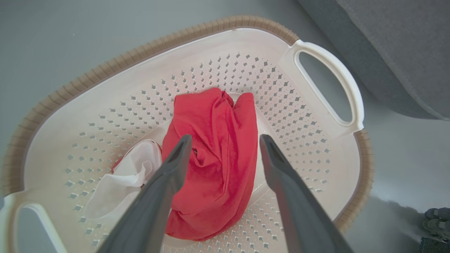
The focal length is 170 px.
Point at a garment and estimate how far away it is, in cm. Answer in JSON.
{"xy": [210, 201], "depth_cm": 20.7}
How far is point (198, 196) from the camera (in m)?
0.208
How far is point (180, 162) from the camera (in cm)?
9.3
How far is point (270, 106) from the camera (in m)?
0.272
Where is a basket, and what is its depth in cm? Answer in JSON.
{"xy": [233, 53], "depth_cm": 22.5}
